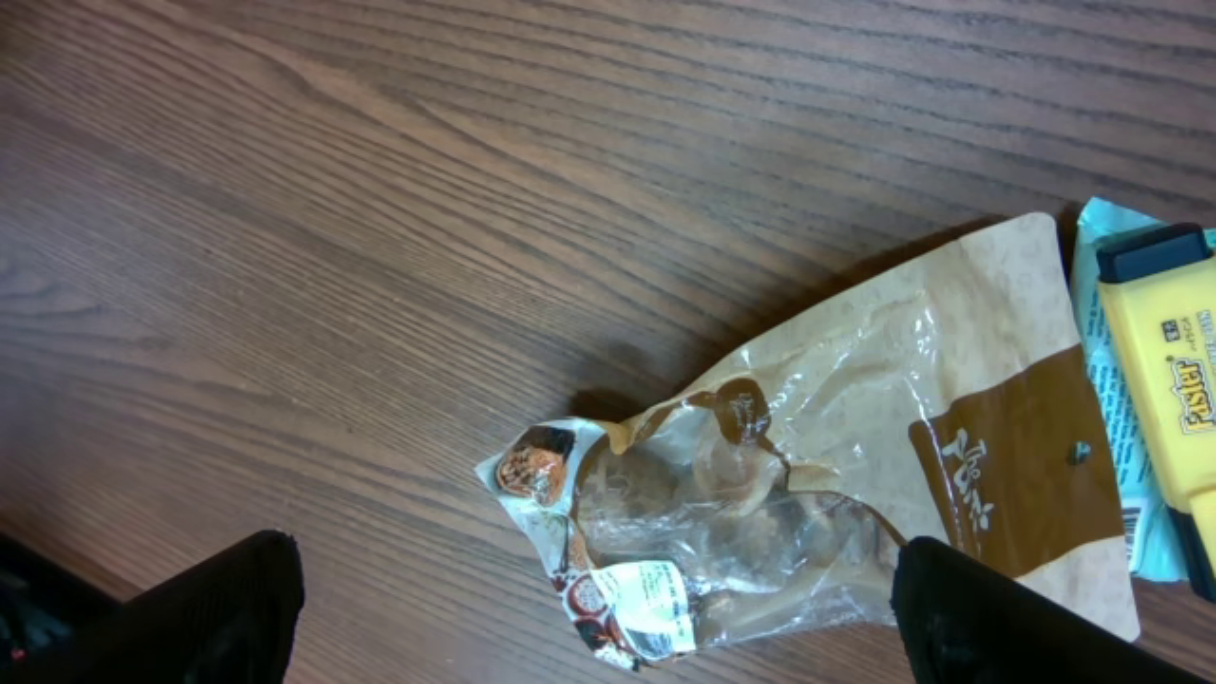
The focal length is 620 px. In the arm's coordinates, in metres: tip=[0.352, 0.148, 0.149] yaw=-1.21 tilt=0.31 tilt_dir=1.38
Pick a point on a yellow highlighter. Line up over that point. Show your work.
Yellow highlighter: at (1154, 265)
Where the gripper would land: (711, 326)
Offset right in the picture: about 0.119 m
Offset up in the picture: about 0.035 m
Picture right, in the arm's axes = (cos(yaw), sin(yaw)) = (cos(-1.21), sin(-1.21)) = (0.353, -0.936)
Picture up, in the arm's axes = (-sin(yaw), cos(yaw)) = (0.936, 0.353)
Move = offset right * picture right + offset up * picture up = 0.119 * (0.353, -0.936) + 0.035 * (0.936, 0.353) = (0.075, -0.099) m
Goal = tip + move = (0.352, 0.148) + (0.075, -0.099) = (0.427, 0.049) m
Distance to move = sqrt(0.075^2 + (-0.099)^2) = 0.124 m
Lined up before moving (within 0.02 m)? 0.124 >= 0.02, so no
